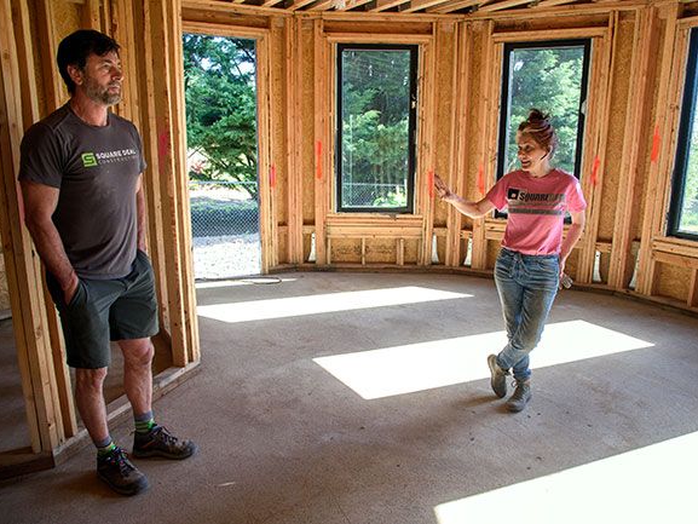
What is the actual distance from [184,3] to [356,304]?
3.54 metres

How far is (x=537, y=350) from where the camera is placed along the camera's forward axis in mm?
4292

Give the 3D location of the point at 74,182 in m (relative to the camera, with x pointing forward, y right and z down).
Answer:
(2.22, -1.07, -0.31)

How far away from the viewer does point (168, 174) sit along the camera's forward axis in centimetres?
348

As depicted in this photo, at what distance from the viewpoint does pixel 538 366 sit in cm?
397

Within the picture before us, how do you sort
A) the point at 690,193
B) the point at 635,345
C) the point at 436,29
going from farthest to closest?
the point at 436,29 → the point at 690,193 → the point at 635,345

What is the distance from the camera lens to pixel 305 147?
6727 mm

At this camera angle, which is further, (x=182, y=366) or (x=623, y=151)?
(x=623, y=151)

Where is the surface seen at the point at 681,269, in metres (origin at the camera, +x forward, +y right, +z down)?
(5.40, 3.26, 0.07)

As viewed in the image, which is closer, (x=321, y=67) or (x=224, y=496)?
(x=224, y=496)

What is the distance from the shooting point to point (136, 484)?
2497 millimetres

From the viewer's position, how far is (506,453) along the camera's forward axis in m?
2.84

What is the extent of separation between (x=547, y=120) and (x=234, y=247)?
6.80 meters

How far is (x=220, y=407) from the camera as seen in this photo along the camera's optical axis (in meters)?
3.33

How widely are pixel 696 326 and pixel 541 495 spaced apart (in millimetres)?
3312

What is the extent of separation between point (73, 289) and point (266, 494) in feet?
3.92

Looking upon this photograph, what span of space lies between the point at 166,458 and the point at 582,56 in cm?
555

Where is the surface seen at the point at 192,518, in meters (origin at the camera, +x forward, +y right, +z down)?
(2.33, -0.64, 1.06)

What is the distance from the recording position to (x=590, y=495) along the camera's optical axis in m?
2.49

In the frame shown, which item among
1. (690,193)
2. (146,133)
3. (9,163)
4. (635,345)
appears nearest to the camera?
(9,163)

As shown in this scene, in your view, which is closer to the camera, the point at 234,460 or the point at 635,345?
the point at 234,460

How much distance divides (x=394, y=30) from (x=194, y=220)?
216 inches

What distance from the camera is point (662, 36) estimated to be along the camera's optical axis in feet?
17.3
